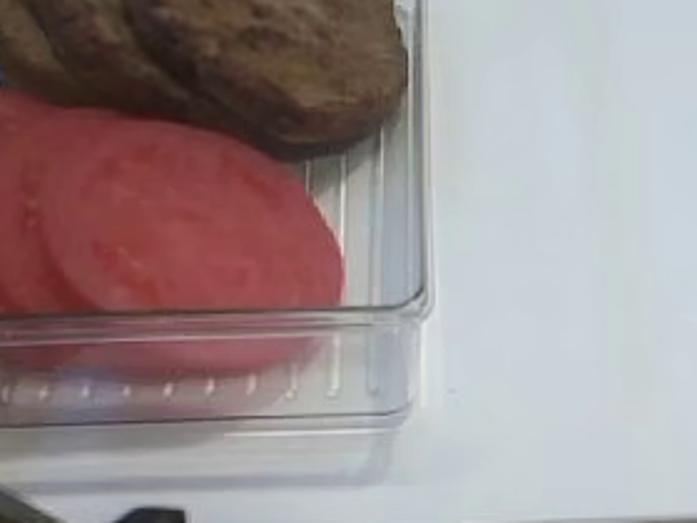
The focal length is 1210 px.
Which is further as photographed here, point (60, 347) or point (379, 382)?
point (379, 382)

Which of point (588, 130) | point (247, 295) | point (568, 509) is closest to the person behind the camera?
point (568, 509)

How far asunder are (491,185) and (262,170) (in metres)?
0.072

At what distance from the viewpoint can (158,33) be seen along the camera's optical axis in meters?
0.354

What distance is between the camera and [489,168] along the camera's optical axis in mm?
384

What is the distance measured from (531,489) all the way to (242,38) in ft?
0.515

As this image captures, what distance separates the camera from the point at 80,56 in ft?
1.162

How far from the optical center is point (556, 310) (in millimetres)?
345

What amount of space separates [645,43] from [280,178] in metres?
0.144

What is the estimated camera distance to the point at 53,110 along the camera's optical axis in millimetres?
356

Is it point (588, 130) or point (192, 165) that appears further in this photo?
point (588, 130)

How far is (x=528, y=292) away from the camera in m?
0.350

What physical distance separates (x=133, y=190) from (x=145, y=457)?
7.1cm

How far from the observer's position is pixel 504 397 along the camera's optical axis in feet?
1.069

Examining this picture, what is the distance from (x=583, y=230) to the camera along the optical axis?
0.364 metres

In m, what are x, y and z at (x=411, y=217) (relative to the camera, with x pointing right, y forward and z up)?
(0.019, 0.360, 0.013)

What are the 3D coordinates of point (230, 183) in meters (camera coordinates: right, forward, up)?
(-0.033, 0.353, 0.022)

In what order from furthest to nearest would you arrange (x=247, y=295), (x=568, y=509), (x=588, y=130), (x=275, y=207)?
(x=588, y=130) > (x=275, y=207) > (x=247, y=295) > (x=568, y=509)

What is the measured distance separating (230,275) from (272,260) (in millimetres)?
15

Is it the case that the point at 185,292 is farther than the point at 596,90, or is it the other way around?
the point at 596,90

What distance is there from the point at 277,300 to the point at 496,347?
0.062 meters

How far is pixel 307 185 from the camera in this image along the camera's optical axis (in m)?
0.381

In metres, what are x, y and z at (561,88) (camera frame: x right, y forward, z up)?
(0.071, 0.407, 0.058)
